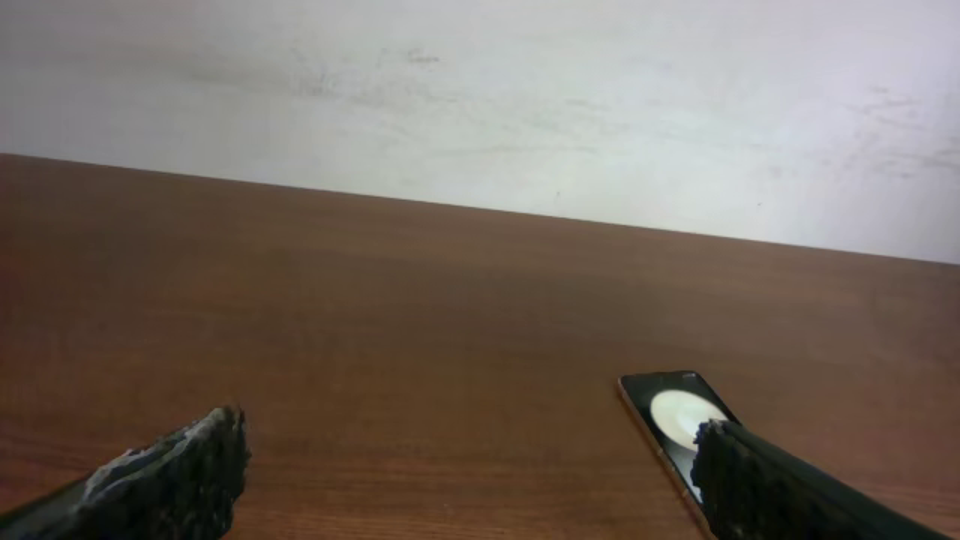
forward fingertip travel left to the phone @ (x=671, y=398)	0.209 m
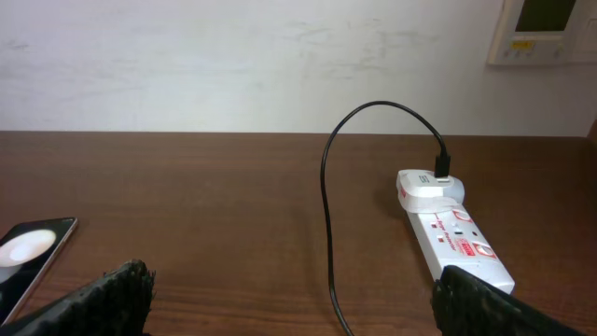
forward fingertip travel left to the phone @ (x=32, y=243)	0.203 m
